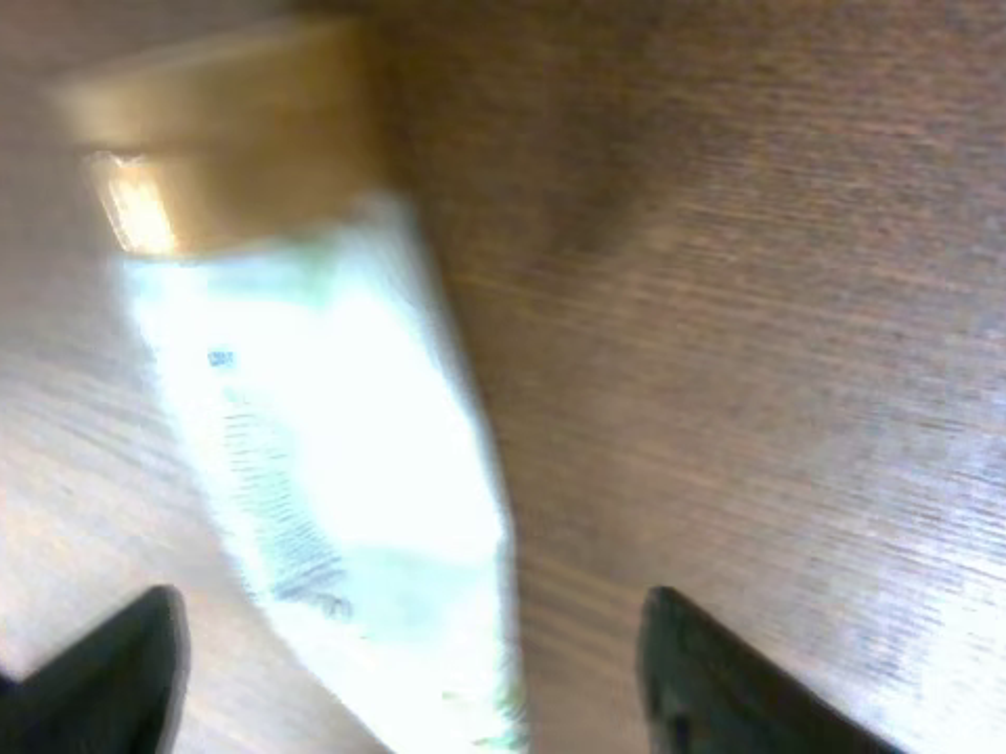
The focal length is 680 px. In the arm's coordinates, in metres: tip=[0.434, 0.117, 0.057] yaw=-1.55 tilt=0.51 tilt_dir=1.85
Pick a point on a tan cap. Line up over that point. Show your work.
Tan cap: at (225, 124)
Where the gripper would land: (547, 403)
Error right in the image ≈ -0.039 m
Error up in the image ≈ 0.059 m
Image right, in the arm's axes = (cos(yaw), sin(yaw)) = (cos(-1.55), sin(-1.55)) = (0.021, -1.000)
Image up, in the arm's axes = (-sin(yaw), cos(yaw)) = (1.000, 0.021)
Move = error right · image right + error up · image up = -0.039 · (0.021, -1.000) + 0.059 · (1.000, 0.021) = (0.058, 0.040) m
New position = tip + move = (0.434, 0.117) + (0.058, 0.040) = (0.492, 0.157) m
Length of the move = √(0.058² + 0.040²) = 0.070 m
Lined up to begin with (within 0.02 m)? 0.070 ≥ 0.02, so no
